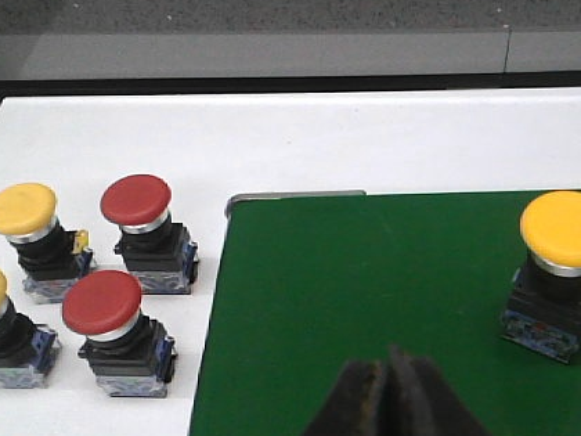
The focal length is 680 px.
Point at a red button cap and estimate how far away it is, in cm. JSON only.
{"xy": [137, 198], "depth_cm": 37.8}
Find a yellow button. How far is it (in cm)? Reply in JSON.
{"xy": [567, 226], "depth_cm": 27.2}
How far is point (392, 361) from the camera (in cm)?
11.7
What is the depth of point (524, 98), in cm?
54.5
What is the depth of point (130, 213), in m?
0.370
